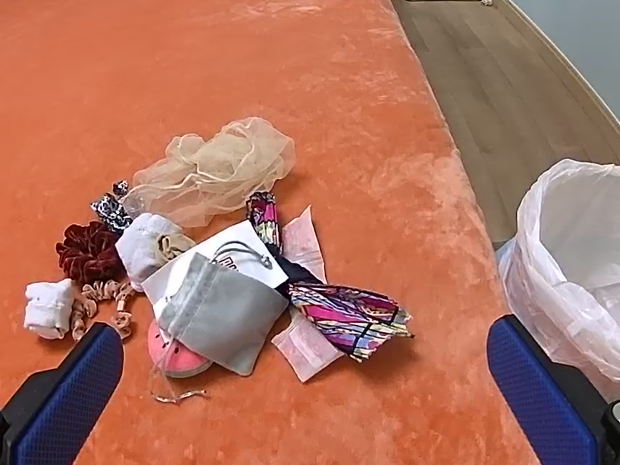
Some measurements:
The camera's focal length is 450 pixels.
How much jaw opening does the grey pouch at [221, 313] require (inches)? Reply in plain English.
The span of the grey pouch at [221, 313] from edge to edge is 3.1 in.
